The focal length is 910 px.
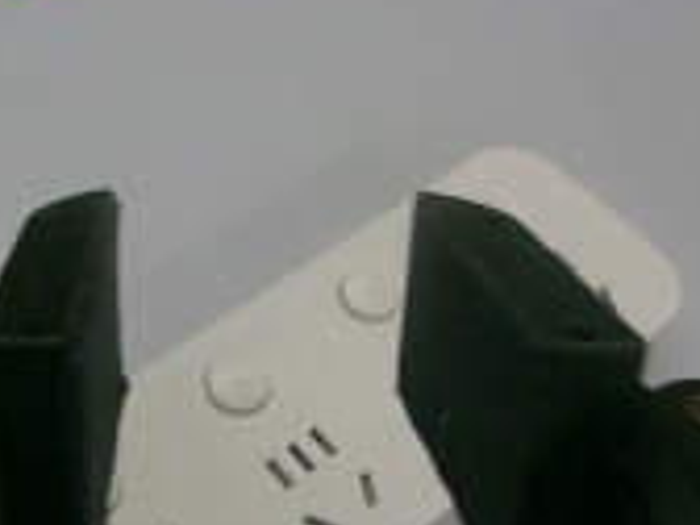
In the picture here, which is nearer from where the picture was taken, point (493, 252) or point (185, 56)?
point (493, 252)

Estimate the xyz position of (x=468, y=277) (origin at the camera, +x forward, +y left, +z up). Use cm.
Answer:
(9.5, -1.2, -0.2)

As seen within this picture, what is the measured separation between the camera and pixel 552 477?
84 mm

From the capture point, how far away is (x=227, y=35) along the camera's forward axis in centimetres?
32.7

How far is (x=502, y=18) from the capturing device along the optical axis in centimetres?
35.6

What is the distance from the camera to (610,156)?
0.32m

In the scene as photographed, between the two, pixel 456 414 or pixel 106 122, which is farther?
pixel 106 122

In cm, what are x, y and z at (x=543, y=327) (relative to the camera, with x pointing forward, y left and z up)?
(8.4, -1.7, -0.6)

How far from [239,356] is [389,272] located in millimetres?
47

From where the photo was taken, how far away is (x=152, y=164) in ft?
0.93

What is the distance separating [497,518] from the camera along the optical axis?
0.291 feet

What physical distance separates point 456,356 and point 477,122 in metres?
0.23

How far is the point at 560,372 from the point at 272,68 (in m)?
0.26

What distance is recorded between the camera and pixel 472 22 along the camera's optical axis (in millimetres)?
352

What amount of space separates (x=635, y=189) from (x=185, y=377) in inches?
6.87

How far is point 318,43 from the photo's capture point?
0.33 m

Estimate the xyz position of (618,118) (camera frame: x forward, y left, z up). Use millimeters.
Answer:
(333, -90, 49)

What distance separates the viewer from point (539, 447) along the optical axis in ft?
0.27

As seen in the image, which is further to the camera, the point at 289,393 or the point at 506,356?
the point at 289,393

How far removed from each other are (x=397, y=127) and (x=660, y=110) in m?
0.10

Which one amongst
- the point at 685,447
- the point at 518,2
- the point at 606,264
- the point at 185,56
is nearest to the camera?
the point at 685,447

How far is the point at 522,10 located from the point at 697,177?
0.09 metres

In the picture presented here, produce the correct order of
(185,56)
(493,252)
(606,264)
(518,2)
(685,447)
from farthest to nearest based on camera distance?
(518,2) > (185,56) > (606,264) > (493,252) > (685,447)
